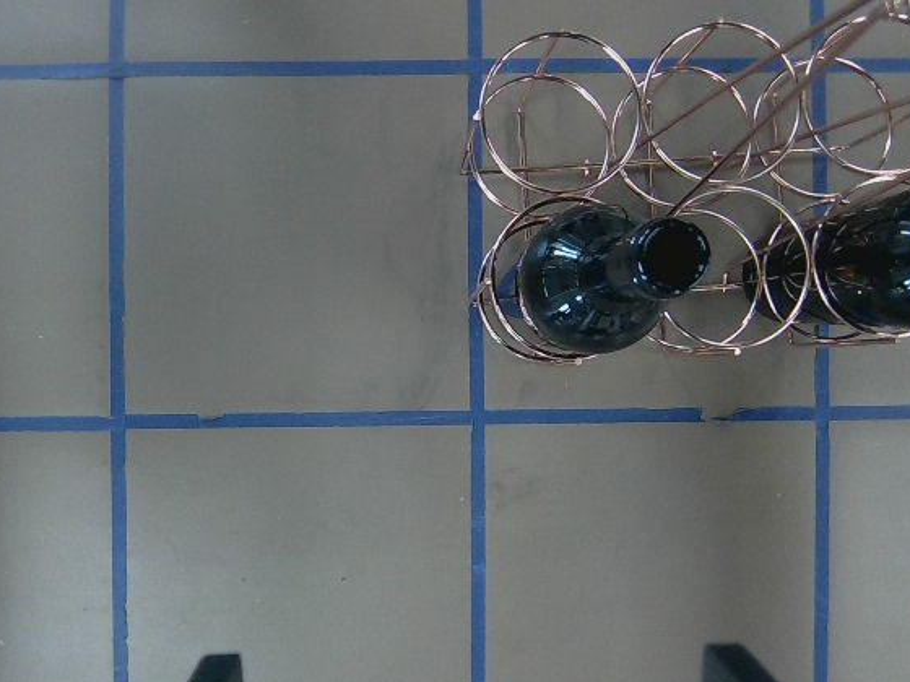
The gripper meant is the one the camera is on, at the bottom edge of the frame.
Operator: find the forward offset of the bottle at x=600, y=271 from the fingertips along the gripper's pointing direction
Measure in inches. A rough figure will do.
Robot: 6
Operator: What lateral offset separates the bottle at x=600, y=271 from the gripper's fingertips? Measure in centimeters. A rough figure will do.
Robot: right by 7
